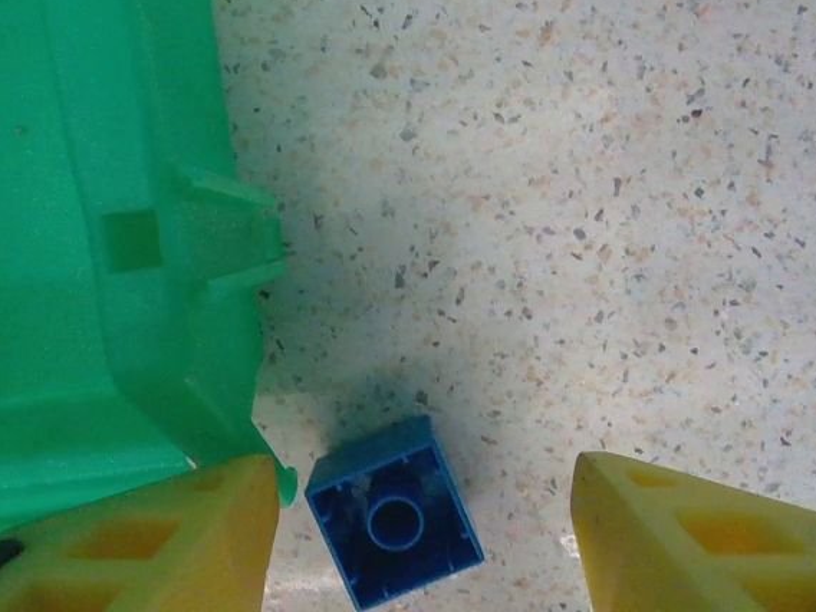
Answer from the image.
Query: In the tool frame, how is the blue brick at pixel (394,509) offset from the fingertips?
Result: 0.6 cm left, 3.7 cm down, 2.6 cm forward
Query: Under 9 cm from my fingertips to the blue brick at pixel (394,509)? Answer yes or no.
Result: yes
